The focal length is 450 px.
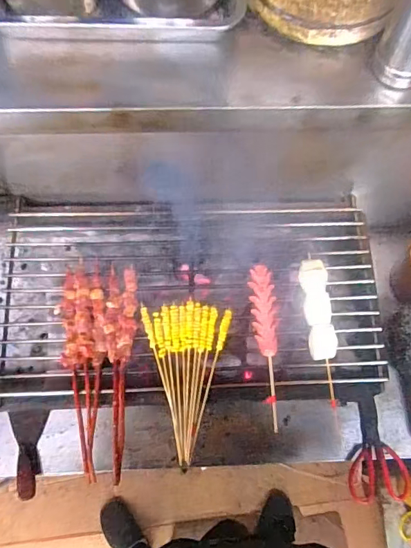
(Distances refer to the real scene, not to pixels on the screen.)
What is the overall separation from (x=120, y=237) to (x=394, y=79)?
48.6 centimetres

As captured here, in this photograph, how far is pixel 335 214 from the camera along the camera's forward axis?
770mm

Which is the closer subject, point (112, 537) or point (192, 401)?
point (192, 401)

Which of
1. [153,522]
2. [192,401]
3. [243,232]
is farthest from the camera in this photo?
[153,522]

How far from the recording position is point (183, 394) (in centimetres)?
63.9

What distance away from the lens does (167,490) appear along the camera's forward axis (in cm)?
126.3

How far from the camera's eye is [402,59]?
0.540m

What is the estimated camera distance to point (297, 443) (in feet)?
2.565

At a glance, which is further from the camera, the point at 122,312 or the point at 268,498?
the point at 268,498

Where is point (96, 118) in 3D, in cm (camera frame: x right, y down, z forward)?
(-12.7, -17.8, 56.3)

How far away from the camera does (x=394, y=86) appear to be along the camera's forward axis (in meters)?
0.570

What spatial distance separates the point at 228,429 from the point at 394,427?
0.976ft

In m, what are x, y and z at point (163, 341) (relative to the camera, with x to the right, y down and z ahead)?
(-0.062, 0.102, 0.666)

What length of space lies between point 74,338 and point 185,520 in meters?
0.874

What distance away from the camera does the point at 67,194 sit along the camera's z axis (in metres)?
0.748

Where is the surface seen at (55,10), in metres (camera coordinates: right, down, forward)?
(-0.173, -0.298, 0.571)

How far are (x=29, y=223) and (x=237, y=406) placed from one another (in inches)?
18.60

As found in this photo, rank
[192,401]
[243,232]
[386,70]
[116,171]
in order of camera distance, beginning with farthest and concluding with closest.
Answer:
1. [243,232]
2. [116,171]
3. [192,401]
4. [386,70]

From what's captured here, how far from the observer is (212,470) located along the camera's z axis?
1.297 m

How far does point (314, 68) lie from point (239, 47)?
9.4 centimetres

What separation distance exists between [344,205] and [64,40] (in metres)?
0.480

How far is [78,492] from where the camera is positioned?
131.1cm

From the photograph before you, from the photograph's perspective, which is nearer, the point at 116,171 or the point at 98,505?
the point at 116,171
